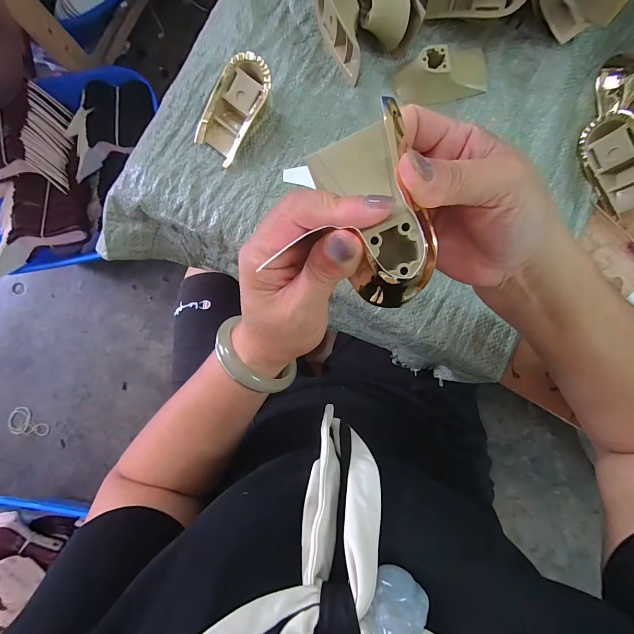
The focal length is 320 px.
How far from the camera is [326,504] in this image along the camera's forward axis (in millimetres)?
191

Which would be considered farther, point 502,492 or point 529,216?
point 502,492

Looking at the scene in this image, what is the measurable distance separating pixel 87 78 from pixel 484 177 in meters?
1.171

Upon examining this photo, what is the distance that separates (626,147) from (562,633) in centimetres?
35.2

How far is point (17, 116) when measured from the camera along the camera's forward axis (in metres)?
0.835

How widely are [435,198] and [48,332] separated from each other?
4.271ft

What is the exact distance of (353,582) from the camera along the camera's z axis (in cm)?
16.0

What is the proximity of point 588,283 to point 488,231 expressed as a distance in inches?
3.47

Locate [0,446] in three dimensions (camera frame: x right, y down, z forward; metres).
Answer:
(-1.011, 0.414, 1.020)

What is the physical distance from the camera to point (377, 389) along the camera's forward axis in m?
0.396

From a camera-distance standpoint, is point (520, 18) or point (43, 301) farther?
point (43, 301)

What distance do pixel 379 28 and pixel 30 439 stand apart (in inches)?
55.65

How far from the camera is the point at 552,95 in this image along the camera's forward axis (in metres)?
0.298

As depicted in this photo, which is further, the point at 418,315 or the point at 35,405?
the point at 35,405

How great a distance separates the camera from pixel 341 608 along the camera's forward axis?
0.497 ft

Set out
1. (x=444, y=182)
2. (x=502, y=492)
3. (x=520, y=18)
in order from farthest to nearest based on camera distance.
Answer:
1. (x=502, y=492)
2. (x=520, y=18)
3. (x=444, y=182)

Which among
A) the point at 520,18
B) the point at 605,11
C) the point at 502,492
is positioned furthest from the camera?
the point at 502,492

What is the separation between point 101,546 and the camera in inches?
8.61

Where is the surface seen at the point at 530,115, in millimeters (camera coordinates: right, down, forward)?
(202, -190, 302)

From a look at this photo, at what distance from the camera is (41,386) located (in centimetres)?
103.7

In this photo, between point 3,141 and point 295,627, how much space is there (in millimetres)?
1216

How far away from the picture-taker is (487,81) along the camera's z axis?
307mm

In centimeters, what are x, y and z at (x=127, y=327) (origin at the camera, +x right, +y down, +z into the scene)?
(-62.2, 3.3, 104.8)
